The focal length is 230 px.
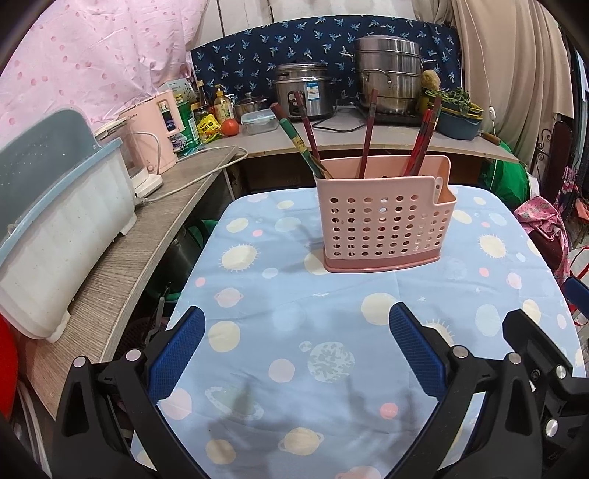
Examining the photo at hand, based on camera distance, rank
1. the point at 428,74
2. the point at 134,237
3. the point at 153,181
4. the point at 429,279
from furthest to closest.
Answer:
the point at 428,74
the point at 153,181
the point at 134,237
the point at 429,279

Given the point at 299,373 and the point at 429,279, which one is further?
the point at 429,279

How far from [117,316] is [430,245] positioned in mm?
447

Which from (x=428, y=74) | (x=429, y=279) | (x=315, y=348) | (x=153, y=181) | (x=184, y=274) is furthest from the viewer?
(x=428, y=74)

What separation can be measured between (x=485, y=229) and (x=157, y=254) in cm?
59.0

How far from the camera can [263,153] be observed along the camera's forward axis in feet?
2.125

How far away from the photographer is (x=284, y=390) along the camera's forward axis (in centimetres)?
20.7

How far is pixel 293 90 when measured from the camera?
29.88 inches

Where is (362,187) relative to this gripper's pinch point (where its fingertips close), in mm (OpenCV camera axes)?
(71, -89, 97)

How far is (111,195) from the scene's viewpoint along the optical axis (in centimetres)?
30.0

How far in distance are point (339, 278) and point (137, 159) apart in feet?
2.032

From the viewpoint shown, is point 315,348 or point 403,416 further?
point 315,348

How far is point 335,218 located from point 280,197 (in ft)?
0.828

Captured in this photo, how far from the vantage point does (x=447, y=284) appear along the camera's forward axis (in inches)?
10.38

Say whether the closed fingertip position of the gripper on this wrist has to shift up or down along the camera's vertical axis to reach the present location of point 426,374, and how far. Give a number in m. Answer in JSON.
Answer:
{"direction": "down", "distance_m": 0.017}

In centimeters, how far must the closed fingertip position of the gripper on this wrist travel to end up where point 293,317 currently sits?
15.9

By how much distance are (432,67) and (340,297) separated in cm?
121.7

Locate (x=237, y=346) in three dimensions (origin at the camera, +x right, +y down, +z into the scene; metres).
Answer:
(-0.071, 0.133, 0.253)

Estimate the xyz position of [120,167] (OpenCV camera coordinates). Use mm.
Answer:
(-331, -135, 319)

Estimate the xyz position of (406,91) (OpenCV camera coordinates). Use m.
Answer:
(0.414, -0.550, 0.639)

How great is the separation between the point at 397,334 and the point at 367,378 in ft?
0.492

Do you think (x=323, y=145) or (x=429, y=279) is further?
(x=323, y=145)

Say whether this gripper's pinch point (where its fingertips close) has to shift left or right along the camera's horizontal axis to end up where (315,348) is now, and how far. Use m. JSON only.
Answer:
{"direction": "right", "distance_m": 0.023}

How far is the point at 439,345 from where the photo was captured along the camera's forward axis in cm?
6.8

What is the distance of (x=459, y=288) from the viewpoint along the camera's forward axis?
0.829 feet

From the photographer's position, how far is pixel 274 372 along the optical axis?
22.4cm

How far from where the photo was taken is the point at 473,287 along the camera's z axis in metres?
0.247
